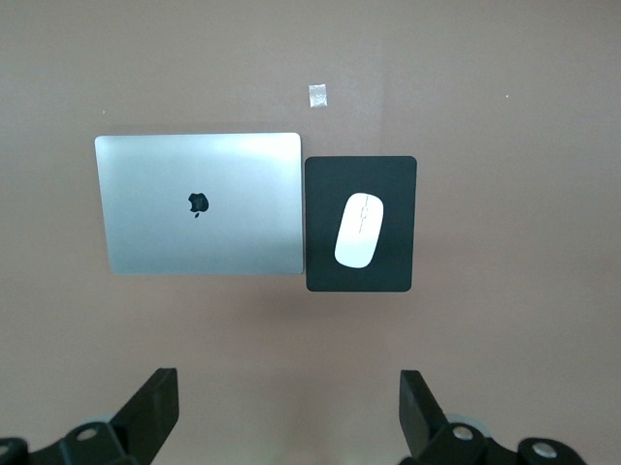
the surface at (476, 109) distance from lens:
52.5 centimetres
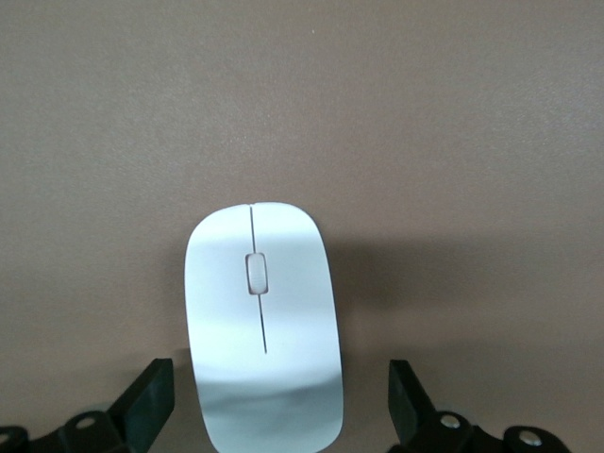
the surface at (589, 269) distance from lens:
17.1 centimetres
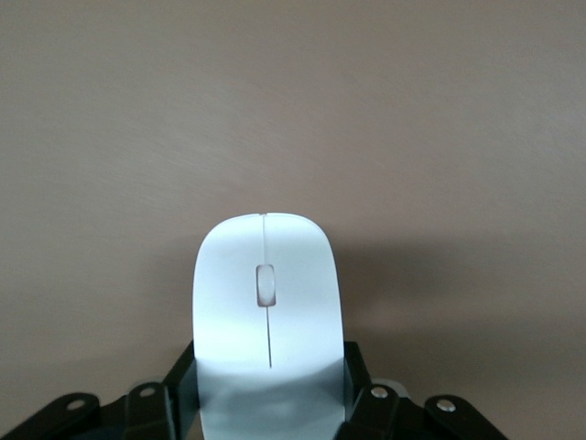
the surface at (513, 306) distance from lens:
19.4 centimetres
